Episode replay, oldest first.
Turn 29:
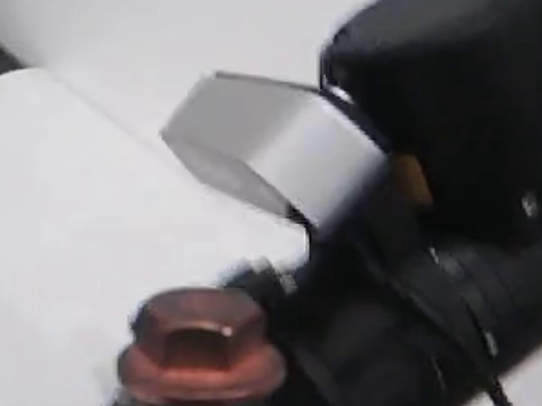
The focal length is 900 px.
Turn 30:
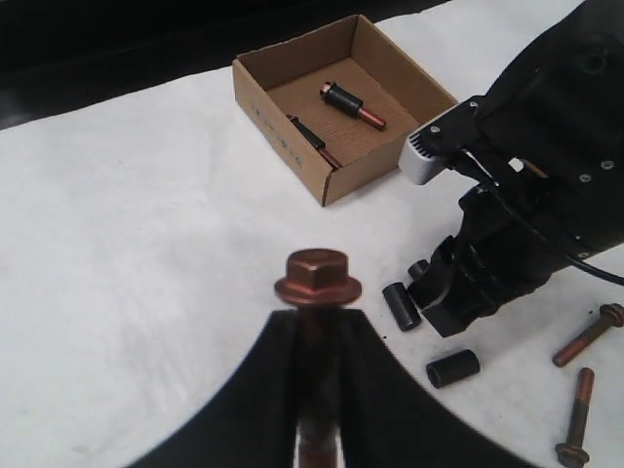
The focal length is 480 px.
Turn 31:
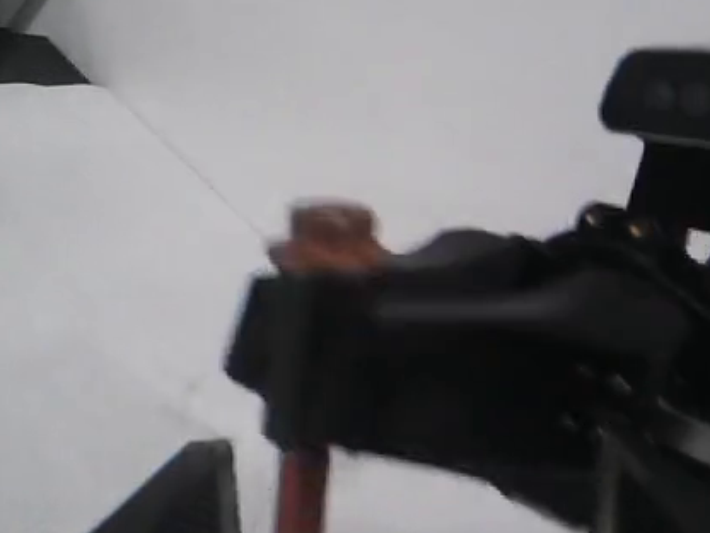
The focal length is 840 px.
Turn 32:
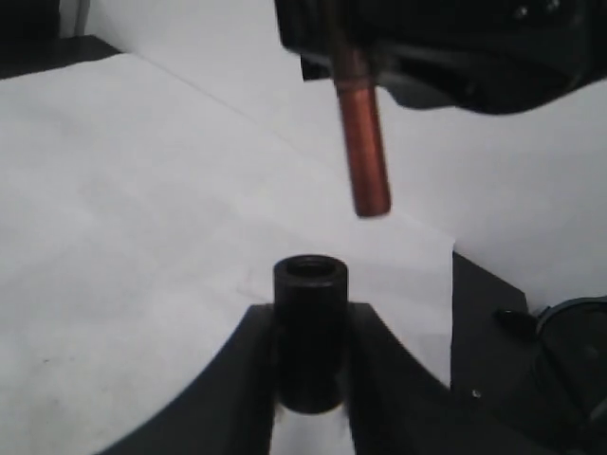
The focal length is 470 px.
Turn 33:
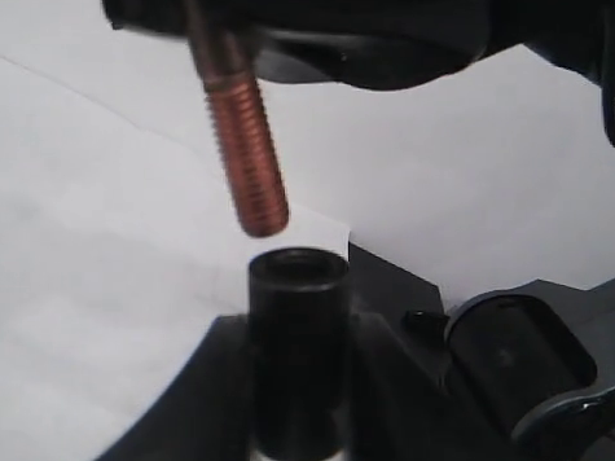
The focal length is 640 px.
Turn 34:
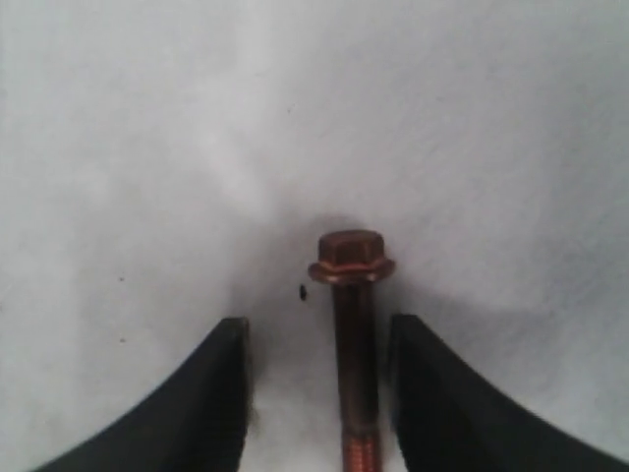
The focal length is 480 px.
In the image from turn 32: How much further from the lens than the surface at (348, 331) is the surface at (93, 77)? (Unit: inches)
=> 19.1 in.
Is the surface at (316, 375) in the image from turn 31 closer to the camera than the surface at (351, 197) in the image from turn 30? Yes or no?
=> Yes.
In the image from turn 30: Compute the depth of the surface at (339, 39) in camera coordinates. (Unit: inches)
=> 18.9 in.
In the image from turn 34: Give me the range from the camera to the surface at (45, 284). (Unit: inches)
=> 5.0 in.
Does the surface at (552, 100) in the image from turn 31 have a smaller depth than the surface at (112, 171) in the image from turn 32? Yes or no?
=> No.
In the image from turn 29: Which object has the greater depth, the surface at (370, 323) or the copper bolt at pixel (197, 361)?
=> The surface at (370, 323).
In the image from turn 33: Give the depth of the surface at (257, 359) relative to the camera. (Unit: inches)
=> 4.3 in.
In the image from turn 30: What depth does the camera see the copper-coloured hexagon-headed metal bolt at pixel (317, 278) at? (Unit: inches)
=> 4.1 in.
